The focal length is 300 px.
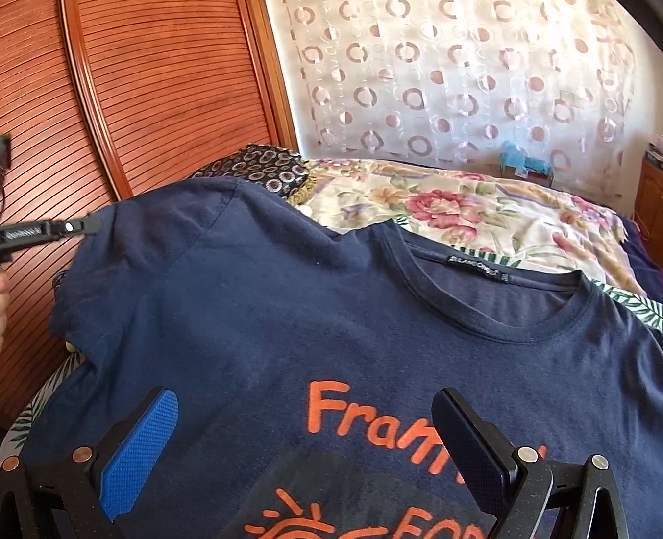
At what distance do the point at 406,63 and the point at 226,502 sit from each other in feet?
6.696

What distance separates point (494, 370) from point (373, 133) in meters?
2.015

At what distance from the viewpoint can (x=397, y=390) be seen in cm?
17.3

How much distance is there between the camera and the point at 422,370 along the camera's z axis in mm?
183

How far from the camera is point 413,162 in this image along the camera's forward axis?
1904 mm

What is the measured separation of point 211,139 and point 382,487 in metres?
1.119

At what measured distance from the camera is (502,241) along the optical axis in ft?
2.421

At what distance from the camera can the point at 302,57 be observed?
1782 mm

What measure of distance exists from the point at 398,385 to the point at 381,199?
0.884 metres

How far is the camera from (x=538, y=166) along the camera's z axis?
4.552 ft

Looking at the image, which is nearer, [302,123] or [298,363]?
[298,363]

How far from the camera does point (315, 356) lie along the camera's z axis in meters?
0.202

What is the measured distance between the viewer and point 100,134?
24.29 inches

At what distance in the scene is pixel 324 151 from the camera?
2198mm

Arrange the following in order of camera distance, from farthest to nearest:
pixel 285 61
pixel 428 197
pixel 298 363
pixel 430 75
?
1. pixel 285 61
2. pixel 430 75
3. pixel 428 197
4. pixel 298 363

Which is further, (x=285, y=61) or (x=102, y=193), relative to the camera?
(x=285, y=61)

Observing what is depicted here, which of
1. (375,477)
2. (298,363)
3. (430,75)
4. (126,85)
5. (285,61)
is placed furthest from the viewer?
(285,61)

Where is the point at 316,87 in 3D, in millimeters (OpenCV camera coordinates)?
(-78, -1282, 1903)

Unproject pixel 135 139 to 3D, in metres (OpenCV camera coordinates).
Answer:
(-0.557, -0.402, 0.718)

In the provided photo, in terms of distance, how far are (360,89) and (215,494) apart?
2117mm

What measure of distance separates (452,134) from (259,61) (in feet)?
3.881

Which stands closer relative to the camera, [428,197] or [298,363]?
[298,363]

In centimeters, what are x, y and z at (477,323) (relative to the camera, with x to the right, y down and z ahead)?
(10.6, 3.6, 20.5)
